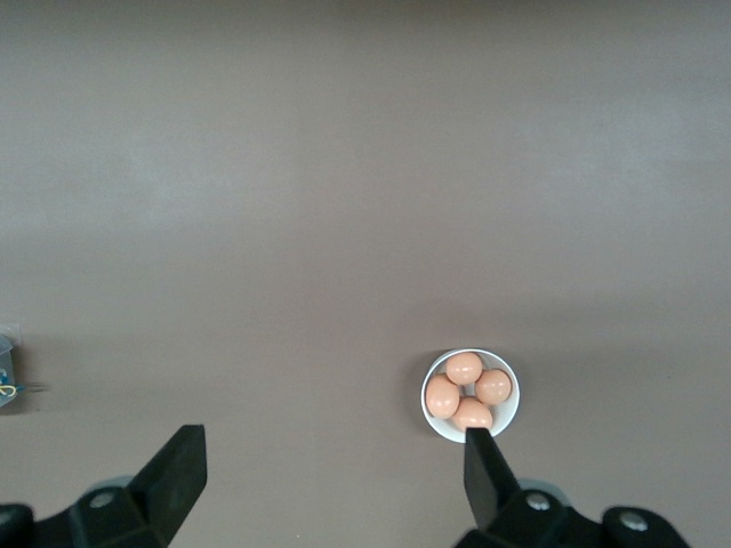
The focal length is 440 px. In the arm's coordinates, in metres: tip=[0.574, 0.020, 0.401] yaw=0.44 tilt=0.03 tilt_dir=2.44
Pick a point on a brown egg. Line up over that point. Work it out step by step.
Brown egg: pixel (442, 393)
Going straight down, the gripper lands at: (360, 295)
Error right in the image: about 0.097 m
Error up in the image: about -0.114 m
Image right, in the arm's axes = (cos(yaw), sin(yaw)) = (cos(0.44), sin(0.44)) = (0.905, 0.426)
Image up, in the arm's axes = (-sin(yaw), cos(yaw)) = (-0.426, 0.905)
Move = error right * image right + error up * image up = 0.097 * (0.905, 0.426) + (-0.114) * (-0.426, 0.905) = (0.136, -0.062) m
New position = tip + move = (0.574, 0.020) + (0.136, -0.062) = (0.710, -0.042) m
Length of the move = sqrt(0.136^2 + (-0.062)^2) = 0.149 m
Lined up before the move (within 0.02 m)? 0.149 >= 0.02, so no
